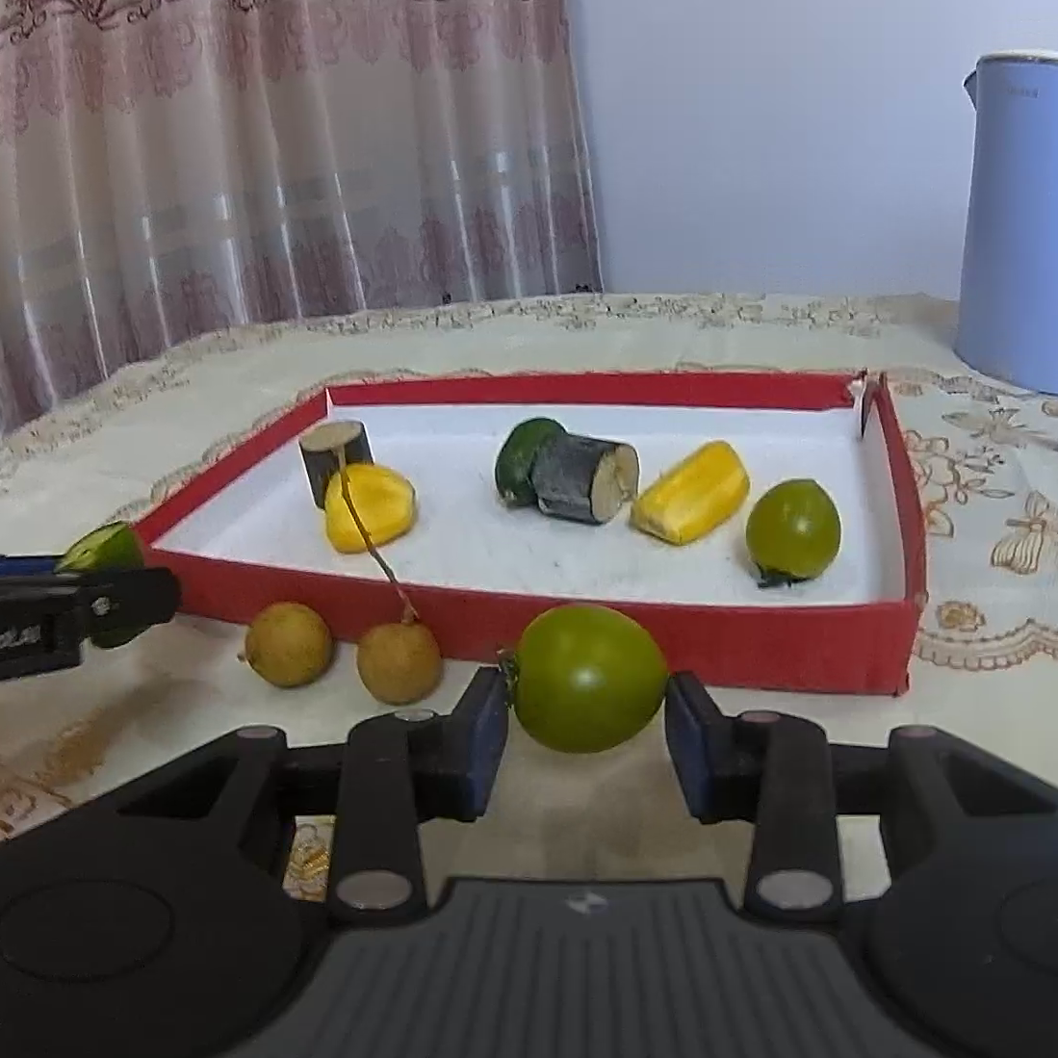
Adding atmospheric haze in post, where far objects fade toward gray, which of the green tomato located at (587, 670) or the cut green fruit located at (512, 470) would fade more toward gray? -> the cut green fruit
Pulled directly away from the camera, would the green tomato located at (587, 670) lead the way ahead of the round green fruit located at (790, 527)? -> no
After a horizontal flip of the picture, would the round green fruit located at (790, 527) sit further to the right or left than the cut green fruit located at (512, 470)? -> left
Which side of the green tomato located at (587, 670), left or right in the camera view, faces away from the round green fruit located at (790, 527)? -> left
